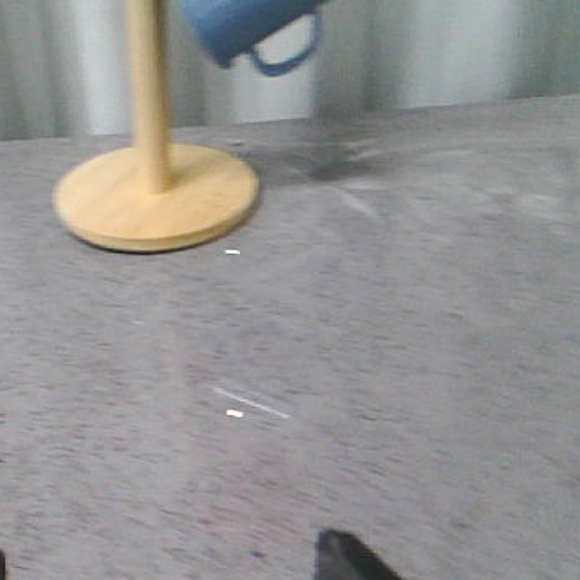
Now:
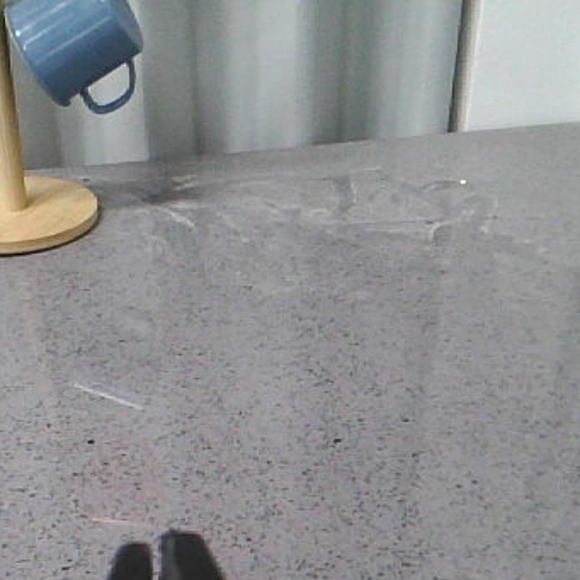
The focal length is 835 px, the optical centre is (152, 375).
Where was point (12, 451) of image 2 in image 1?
[159, 563]
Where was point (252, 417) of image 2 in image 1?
[478, 536]
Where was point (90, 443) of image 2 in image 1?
[260, 559]
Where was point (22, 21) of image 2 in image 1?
out of view
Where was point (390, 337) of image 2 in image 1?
out of view
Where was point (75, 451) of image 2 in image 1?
[240, 572]
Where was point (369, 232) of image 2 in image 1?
out of view
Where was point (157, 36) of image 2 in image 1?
out of view
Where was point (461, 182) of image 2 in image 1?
out of view
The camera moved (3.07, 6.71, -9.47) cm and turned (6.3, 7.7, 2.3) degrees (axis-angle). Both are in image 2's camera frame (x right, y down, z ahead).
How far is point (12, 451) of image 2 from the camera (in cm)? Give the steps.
Match in image 1: (159, 563)
Lens distortion: small
Corrected for the turn = (159, 563) rotated by (-6.3, -7.7, -2.3) degrees = (54, 666)
Shift in y = 666 - 451 = 215 px
Pixels from centre = 666 - 375 = 291 px
Depth = (focal length * move down - pixels from centre * move ahead) / shift = (835 * 6.71 - 291 * (-9.47)) / 215 = (5602.85 - (-2755.77)) / 215 = 8358.62 / 215 = 38.9 cm
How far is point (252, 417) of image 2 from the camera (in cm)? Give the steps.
Match in image 1: (478, 536)
Lens distortion: small
Corrected for the turn = (478, 536) rotated by (-6.3, -7.7, -2.3) degrees = (369, 614)
Shift in y = 614 - 417 = 197 px
Pixels from centre = 614 - 375 = 239 px
Depth = (focal length * move down - pixels from centre * move ahead) / shift = (835 * 6.71 - 239 * (-9.47)) / 197 = (5602.85 - (-2263.33)) / 197 = 7866.18 / 197 = 39.9 cm
